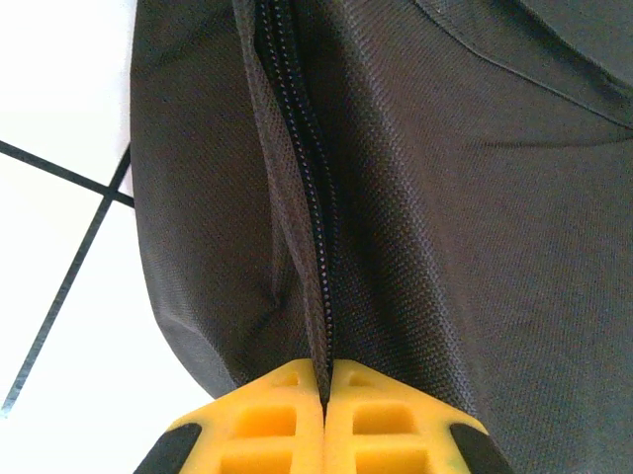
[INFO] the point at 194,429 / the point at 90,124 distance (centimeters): 13.3
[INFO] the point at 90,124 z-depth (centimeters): 15.0
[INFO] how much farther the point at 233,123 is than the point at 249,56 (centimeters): 4.8
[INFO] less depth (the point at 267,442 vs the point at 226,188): point at 267,442
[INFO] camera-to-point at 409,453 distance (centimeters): 5.9
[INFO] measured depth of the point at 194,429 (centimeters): 6.4
